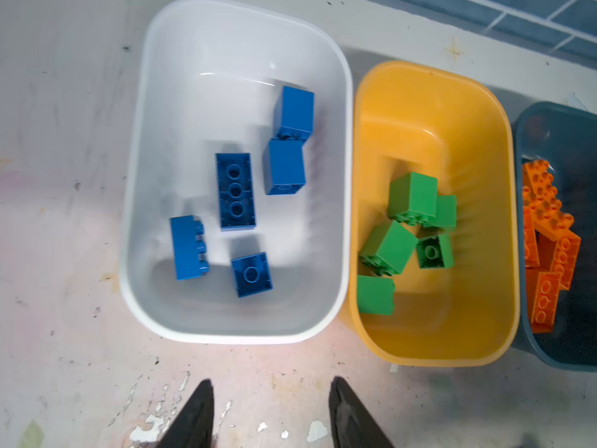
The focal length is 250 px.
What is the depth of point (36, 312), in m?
0.21
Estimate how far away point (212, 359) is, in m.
0.23
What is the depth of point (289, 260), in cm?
25.0
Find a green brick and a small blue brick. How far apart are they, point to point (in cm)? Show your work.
Green brick: pixel (387, 252), depth ≈ 23.5 cm
Small blue brick: pixel (251, 269), depth ≈ 22.5 cm
Gap in the image plane ≈ 12.6 cm
Depth gap = 23.5 − 22.5 = 1.0 cm
Distance = √(gap in the image plane² + depth gap²) = √(12.6² + 1.0²) = 12.6 cm
